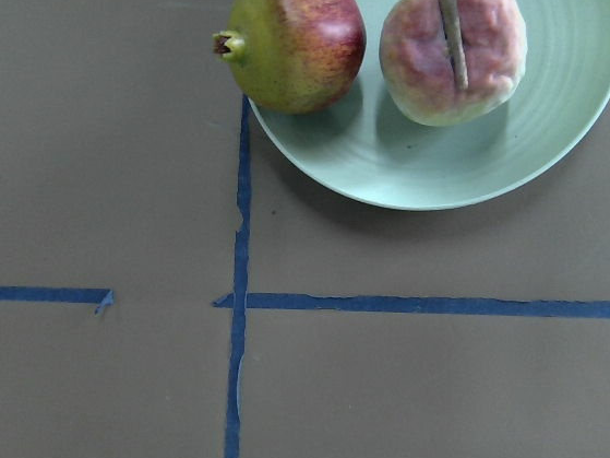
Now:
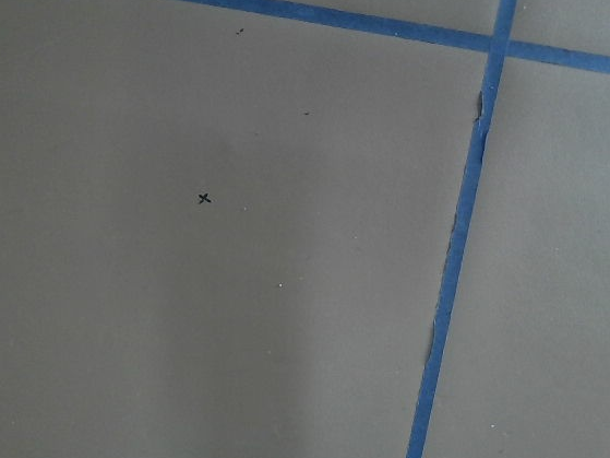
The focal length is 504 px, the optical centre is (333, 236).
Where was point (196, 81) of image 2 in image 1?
[603, 400]
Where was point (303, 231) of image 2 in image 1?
out of view
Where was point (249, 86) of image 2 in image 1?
out of view
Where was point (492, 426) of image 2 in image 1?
out of view
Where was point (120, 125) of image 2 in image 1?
out of view
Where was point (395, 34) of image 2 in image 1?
out of view
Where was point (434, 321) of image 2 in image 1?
out of view
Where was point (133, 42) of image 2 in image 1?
[525, 367]
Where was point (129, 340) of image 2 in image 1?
out of view
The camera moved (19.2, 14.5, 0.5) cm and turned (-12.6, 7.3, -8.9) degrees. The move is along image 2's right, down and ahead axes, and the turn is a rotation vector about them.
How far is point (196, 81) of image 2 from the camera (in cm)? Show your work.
Same point in image 1: (603, 400)
Lens distortion: small
Corrected for the turn = (603, 400) rotated by (12.6, -7.3, 8.9) degrees = (497, 309)
Parallax in x = 497 − 196 = 301 px
Pixels from centre = 497 − 333 = 164 px
Depth = (focal length × move right − pixels from centre × move ahead) / parallax = (504 × 19.2 − 164 × 0.5) / 301 = (9676.8 − 82) / 301 = 9594.8 / 301 = 31.9 cm
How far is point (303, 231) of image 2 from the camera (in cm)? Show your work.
Same point in image 1: out of view, so can't triangulate
Depth by eye ≈ 32.7 cm
